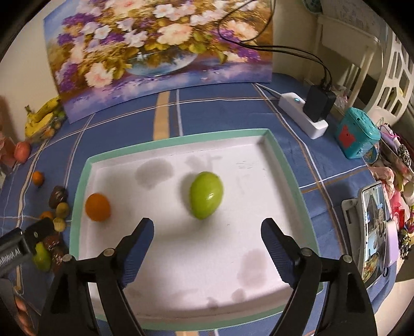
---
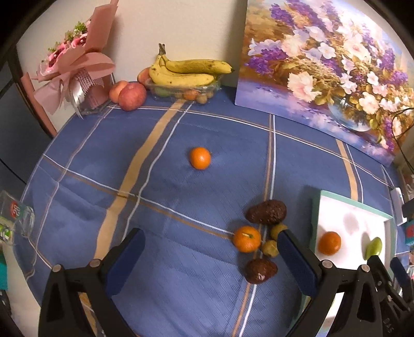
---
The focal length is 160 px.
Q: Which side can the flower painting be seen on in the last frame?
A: right
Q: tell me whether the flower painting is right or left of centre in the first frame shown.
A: left
